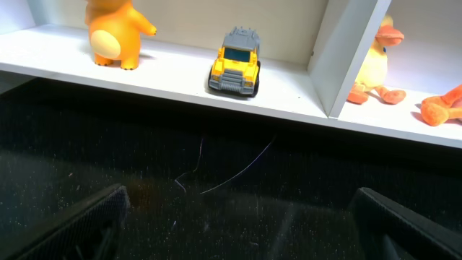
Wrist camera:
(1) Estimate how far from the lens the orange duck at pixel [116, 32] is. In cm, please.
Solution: ~29.6 centimeters
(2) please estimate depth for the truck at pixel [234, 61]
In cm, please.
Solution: ~28.6 centimeters
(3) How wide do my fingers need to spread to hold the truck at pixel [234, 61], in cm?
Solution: ~5.4 centimeters
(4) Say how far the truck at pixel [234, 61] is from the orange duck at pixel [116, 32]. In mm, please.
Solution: ~156 millimeters
